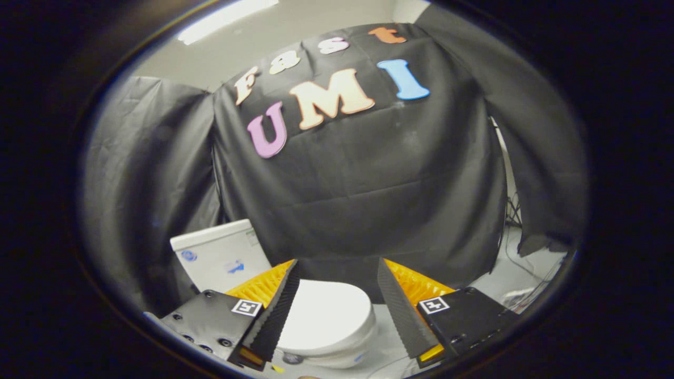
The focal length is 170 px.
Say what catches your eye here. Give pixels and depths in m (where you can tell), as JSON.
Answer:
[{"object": "toilet lid", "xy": [324, 315]}, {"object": "white toilet tank", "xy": [221, 255], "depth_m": 0.453}, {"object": "long bright light strip", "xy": [226, 20]}]

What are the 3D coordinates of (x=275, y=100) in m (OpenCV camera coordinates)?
(-0.354, -0.593, 0.748)

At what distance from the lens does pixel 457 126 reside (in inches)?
20.77

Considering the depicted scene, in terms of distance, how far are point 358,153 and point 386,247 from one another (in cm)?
48.7

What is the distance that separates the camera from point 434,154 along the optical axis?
588 millimetres

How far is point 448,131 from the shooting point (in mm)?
544

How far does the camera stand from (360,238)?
0.770m

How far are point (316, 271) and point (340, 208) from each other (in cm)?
47.8

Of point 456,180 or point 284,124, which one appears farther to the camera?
point 284,124

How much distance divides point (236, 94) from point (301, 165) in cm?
85.2

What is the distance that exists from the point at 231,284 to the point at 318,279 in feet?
1.912

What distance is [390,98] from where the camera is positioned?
58.3cm

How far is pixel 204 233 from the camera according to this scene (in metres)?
0.425

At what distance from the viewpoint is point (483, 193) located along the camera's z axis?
1.762ft

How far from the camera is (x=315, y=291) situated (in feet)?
1.285

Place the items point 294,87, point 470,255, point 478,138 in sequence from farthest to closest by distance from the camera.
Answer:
point 294,87 → point 470,255 → point 478,138

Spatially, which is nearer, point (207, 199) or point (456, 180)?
point (456, 180)

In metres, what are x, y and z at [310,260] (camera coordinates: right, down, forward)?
(-0.170, 0.412, 0.900)
